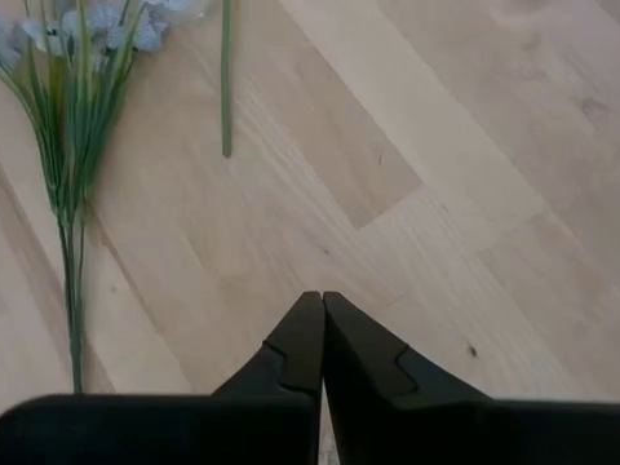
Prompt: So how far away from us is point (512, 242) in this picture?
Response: 24.5 cm

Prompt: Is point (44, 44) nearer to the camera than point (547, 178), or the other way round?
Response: point (547, 178)

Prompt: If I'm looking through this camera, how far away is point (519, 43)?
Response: 26.0 cm

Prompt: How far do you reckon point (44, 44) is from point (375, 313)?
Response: 30.4 cm

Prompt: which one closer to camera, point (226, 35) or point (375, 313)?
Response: point (375, 313)

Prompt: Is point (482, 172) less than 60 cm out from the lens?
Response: yes

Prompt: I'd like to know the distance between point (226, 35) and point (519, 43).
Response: 18.9 cm

